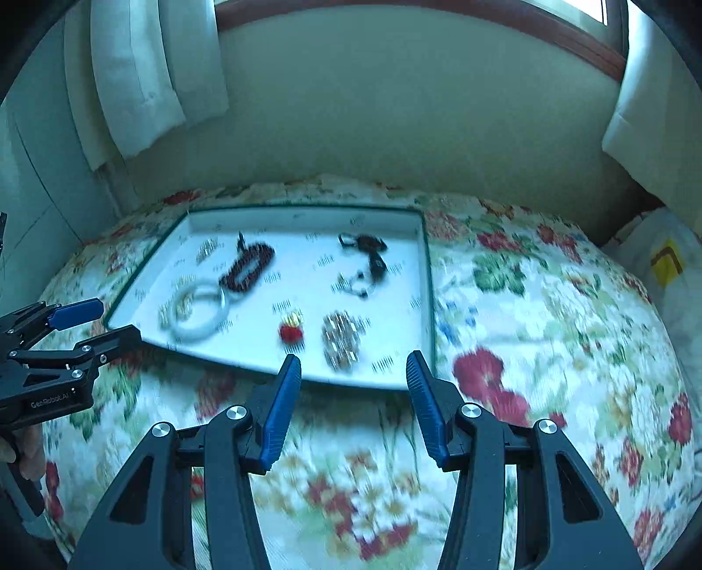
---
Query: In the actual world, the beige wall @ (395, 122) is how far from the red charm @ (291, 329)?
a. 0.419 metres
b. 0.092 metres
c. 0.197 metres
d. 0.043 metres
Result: a
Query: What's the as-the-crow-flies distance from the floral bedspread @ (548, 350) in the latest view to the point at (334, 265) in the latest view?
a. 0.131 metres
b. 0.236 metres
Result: b
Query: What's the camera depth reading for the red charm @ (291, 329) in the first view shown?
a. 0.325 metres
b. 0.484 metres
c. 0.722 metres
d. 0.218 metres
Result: d
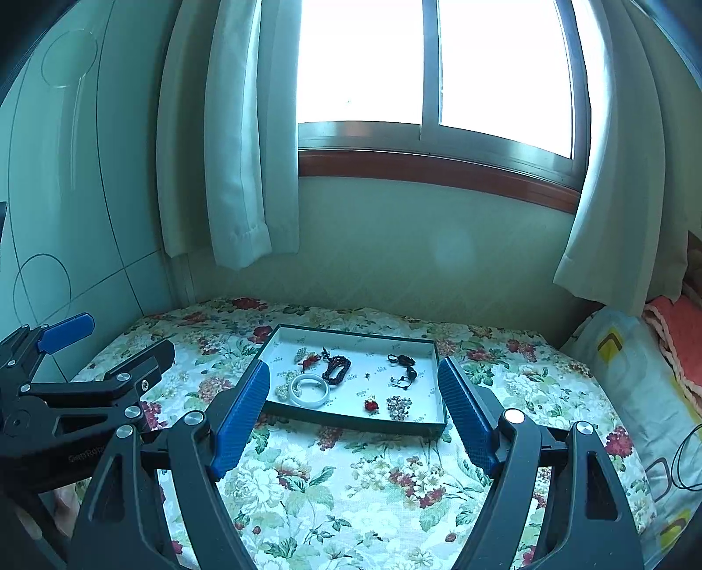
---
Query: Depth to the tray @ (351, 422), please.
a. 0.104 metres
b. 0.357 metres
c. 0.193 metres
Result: b
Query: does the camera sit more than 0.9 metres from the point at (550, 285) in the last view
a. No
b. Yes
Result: a
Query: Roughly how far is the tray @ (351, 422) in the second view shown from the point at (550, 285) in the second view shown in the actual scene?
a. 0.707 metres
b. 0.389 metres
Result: a
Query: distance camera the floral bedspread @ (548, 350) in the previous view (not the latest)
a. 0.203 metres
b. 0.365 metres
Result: a
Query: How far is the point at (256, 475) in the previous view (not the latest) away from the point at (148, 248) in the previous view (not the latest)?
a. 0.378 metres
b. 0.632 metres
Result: a
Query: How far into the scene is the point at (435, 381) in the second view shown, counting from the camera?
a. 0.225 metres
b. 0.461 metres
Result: b
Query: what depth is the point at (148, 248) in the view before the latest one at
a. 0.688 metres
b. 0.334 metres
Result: b
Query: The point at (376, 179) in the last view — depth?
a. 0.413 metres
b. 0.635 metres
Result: b
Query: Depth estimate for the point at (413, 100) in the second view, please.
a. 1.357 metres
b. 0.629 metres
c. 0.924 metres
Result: b
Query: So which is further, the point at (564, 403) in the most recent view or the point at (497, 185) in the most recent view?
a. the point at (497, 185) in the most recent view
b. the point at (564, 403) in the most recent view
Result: a
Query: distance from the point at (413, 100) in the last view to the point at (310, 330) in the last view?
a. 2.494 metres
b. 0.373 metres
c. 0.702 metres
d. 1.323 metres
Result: c
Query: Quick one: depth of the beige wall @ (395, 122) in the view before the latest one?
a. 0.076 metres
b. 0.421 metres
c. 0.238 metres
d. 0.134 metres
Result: b
